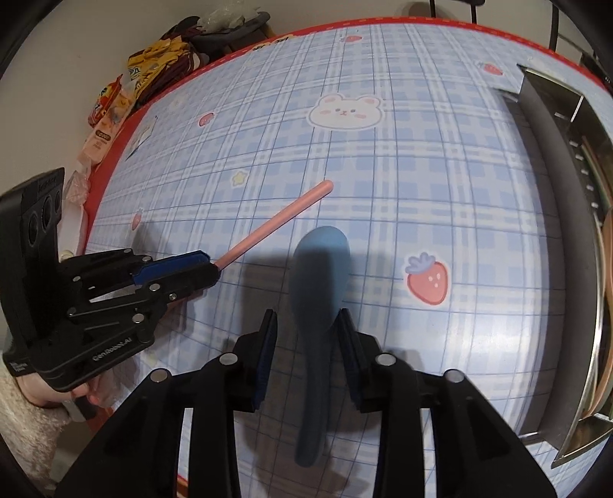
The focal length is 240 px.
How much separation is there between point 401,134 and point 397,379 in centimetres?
15.9

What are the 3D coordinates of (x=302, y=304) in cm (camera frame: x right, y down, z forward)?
(-0.1, 2.9, 13.4)

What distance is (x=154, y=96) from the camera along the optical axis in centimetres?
50.0

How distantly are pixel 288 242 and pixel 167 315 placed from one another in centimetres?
13.2

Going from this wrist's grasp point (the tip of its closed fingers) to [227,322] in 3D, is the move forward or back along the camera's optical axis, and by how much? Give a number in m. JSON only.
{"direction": "forward", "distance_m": 0.028}

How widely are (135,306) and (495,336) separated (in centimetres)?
20.5

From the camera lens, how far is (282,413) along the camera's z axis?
125 mm

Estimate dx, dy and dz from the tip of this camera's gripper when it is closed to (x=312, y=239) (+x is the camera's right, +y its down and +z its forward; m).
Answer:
(0.004, -0.045, 0.015)

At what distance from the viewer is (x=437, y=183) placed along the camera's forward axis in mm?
129

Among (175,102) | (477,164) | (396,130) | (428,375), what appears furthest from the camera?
(175,102)

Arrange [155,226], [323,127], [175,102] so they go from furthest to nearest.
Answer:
[175,102]
[155,226]
[323,127]

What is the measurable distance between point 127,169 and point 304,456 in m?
0.49

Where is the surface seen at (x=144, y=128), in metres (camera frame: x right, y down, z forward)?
(-0.339, -0.266, 0.361)

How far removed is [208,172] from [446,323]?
0.23 meters

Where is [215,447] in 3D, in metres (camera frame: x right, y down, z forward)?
(-0.022, 0.047, 0.040)

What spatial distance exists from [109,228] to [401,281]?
41.6cm

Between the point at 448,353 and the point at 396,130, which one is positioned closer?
the point at 448,353

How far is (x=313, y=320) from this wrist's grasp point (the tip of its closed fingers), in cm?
0.4

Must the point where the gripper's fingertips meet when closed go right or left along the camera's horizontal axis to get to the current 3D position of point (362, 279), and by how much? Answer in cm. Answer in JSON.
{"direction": "right", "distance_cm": 3.2}

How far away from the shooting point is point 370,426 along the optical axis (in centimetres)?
10.5

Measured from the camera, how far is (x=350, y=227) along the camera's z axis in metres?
0.14

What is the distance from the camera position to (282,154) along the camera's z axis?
0.18 meters

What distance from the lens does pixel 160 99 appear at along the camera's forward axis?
1.292 ft

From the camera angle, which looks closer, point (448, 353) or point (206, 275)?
point (448, 353)

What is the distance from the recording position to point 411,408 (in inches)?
2.03

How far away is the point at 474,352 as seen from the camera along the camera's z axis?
0.10 m

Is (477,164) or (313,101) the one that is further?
(313,101)
